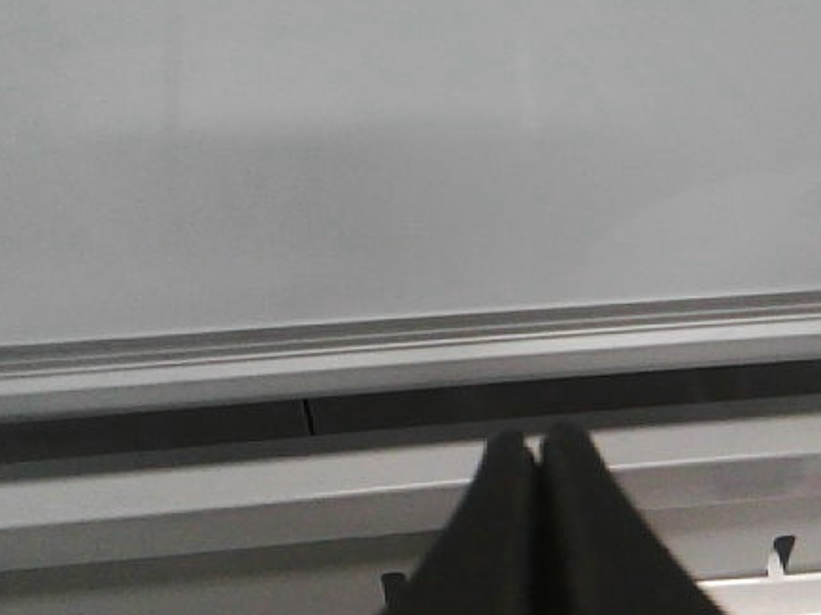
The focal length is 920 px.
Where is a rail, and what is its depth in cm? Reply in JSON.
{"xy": [536, 327], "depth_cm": 24.7}
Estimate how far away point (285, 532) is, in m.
0.257
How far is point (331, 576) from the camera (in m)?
0.278
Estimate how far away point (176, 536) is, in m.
0.253
